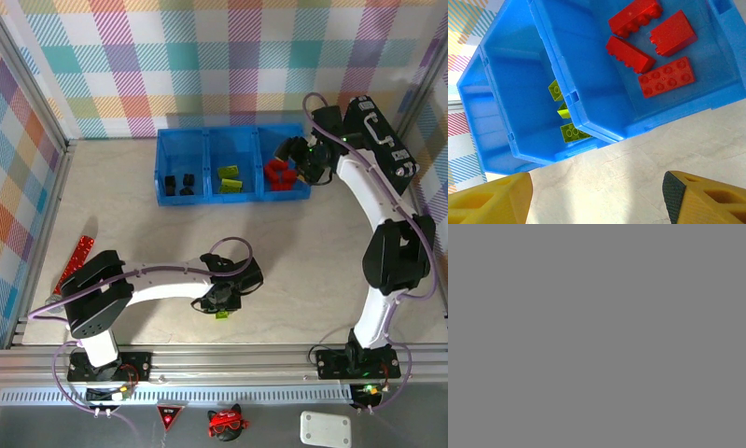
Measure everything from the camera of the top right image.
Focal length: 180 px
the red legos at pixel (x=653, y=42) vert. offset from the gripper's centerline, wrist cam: 5.1 cm up
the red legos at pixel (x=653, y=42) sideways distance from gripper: 6.8 cm right
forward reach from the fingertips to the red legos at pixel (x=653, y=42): 16.8 cm
